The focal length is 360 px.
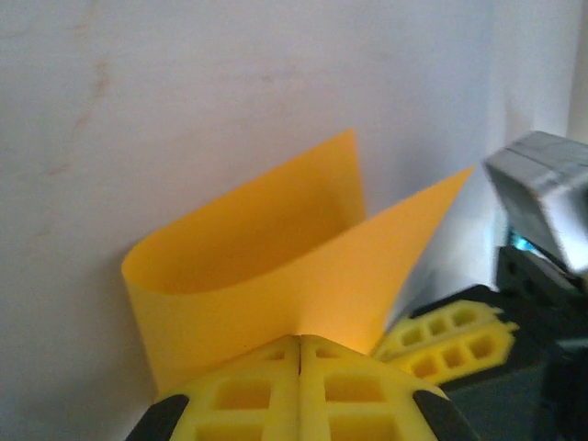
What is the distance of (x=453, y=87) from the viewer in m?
0.188

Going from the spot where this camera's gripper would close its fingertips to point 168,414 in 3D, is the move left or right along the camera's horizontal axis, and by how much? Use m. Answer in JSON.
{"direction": "left", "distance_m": 0.022}

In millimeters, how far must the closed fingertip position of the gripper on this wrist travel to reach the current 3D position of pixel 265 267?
28

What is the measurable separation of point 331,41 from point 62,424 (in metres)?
0.123

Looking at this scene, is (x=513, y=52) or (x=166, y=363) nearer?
(x=166, y=363)

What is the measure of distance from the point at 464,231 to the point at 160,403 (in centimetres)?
22.0

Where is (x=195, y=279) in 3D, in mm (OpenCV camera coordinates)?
(-25, 15, 92)

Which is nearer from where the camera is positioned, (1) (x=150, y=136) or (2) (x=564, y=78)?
(1) (x=150, y=136)

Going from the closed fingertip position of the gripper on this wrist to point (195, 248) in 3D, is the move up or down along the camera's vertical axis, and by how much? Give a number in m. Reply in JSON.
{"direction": "up", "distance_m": 0.028}

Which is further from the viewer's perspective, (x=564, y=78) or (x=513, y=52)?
(x=564, y=78)

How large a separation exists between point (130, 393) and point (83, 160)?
0.054 metres

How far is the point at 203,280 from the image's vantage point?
94 mm

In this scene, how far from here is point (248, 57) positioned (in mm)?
93

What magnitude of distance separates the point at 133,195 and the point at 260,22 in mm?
56

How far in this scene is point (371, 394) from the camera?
0.232 ft

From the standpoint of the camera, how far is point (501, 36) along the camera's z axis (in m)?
0.229

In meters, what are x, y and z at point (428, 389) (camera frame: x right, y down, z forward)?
(0.024, 0.031, 0.065)

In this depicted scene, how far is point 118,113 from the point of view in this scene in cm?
7.3

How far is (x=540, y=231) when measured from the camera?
0.130m

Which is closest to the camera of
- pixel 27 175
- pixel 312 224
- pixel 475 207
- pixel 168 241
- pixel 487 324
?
pixel 27 175

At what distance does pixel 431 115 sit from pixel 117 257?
0.154m

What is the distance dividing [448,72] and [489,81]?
0.214ft

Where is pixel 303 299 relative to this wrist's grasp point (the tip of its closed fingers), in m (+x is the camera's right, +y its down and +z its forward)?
(0.001, -0.009, 0.025)

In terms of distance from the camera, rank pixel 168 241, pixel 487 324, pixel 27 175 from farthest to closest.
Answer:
pixel 487 324 → pixel 168 241 → pixel 27 175

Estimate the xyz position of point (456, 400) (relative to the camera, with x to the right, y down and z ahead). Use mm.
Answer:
(59, 65, 130)

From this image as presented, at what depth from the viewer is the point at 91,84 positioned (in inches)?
2.70

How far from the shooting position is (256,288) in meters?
0.100
